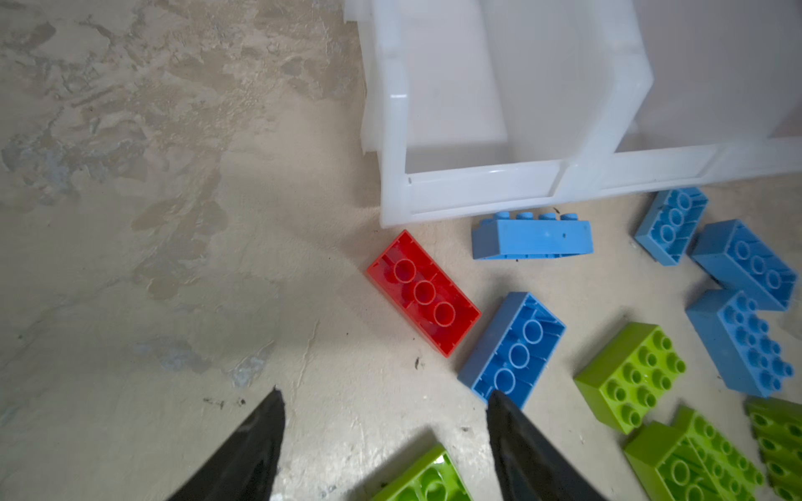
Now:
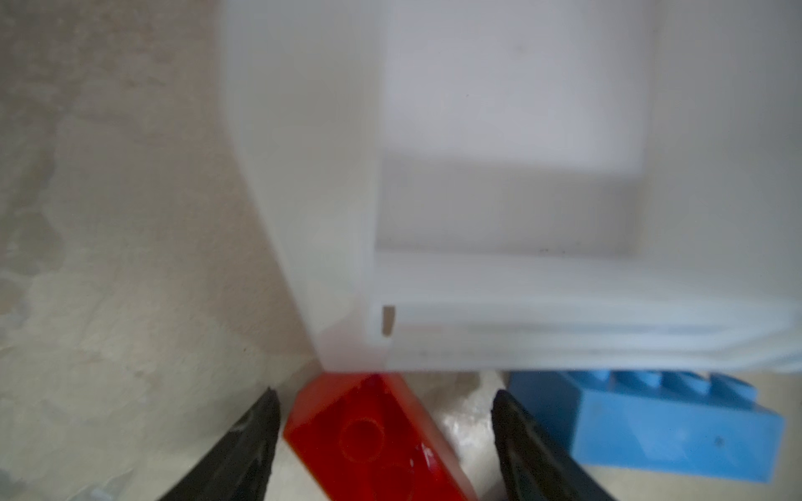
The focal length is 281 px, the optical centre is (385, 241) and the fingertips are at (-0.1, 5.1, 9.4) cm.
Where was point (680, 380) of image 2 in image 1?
[542, 214]
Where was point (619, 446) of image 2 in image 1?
[521, 243]
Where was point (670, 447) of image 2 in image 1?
[544, 240]
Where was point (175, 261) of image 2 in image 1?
[287, 216]
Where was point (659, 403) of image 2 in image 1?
[533, 221]
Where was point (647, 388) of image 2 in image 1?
[527, 217]
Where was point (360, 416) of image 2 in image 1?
[402, 258]
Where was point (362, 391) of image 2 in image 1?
[400, 243]
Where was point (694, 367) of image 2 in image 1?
[542, 203]
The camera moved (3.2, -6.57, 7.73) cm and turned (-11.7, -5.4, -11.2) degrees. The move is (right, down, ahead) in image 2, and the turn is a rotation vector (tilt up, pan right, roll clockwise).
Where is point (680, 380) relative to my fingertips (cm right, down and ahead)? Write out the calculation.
In image 1: (542, 214)
Lens distortion: small
With the camera's turn undone = (542, 214) rotated by (11.7, 5.4, 11.2) degrees = (593, 188)
Shift in y = 188 − 380 = -192 px
Pixels from centre = 188 − 241 = -53 px
Depth = (focal length × move down − pixels from centre × move ahead) ÷ shift = (281 × (-6.57) − (-53) × 7.73) ÷ (-192) = (-1846.17 − (-409.69)) ÷ (-192) = -1436.48 ÷ (-192) = 7.5 cm
Right of the camera ≈ 7.9 cm
Down from the camera ≈ 3.5 cm
Offset = (right, down, depth) − fingertips = (7.9, 3.5, 7.5) − (-0.1, 5.1, 9.4) = (8.0, -1.6, -1.9) cm
Between the fingers? no
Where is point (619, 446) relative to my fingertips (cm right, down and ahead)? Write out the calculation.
In image 1: (521, 243)
Lens distortion: small
With the camera's turn undone = (521, 243) rotated by (11.7, 5.4, 11.2) degrees = (559, 215)
Shift in y = 215 − 446 = -231 px
Pixels from centre = 215 − 241 = -26 px
Depth = (focal length × move down − pixels from centre × move ahead) ÷ shift = (281 × (-6.57) − (-26) × 7.73) ÷ (-231) = (-1846.17 − (-200.98)) ÷ (-231) = -1645.19 ÷ (-231) = 7.1 cm
Right of the camera ≈ 6.0 cm
Down from the camera ≈ 4.9 cm
Offset = (right, down, depth) − fingertips = (6.0, 4.9, 7.1) − (-0.1, 5.1, 9.4) = (6.1, -0.2, -2.3) cm
Between the fingers? no
